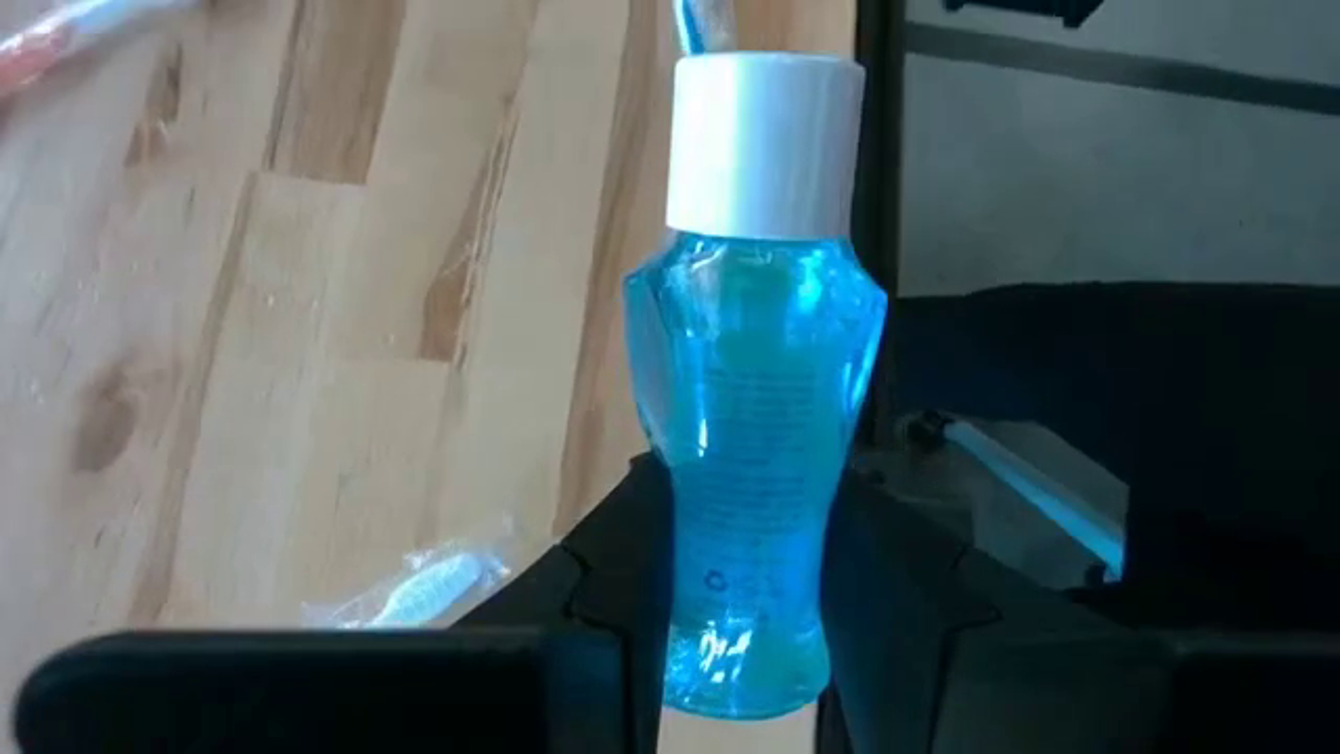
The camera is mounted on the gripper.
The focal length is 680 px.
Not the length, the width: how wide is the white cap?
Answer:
~2.2cm
